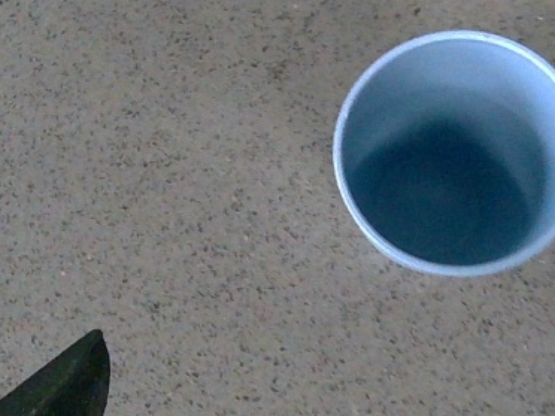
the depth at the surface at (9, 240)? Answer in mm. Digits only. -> 309
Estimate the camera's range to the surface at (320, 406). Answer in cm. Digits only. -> 27
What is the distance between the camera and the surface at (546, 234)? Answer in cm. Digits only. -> 18
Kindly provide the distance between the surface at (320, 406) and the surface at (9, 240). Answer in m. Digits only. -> 0.18
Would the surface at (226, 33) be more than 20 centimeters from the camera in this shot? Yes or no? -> Yes
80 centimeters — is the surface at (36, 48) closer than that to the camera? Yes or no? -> Yes
